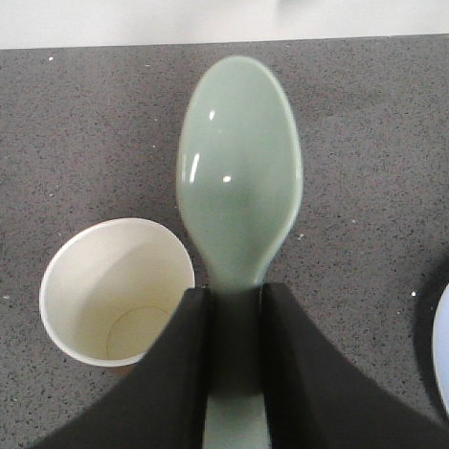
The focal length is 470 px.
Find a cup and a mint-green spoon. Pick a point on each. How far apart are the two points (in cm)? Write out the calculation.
Cup: at (113, 286), depth ≈ 33.3 cm
Mint-green spoon: at (238, 183), depth ≈ 12.5 cm
Difference in the image plane ≈ 10.9 cm
Depth difference = 33.3 - 12.5 = 20.8 cm
Distance = sqrt(difference in the image plane^2 + depth difference^2) = sqrt(10.9^2 + 20.8^2) = 23.5 cm
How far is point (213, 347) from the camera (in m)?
0.11
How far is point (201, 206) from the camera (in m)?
0.12
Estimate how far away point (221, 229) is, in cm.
12.2
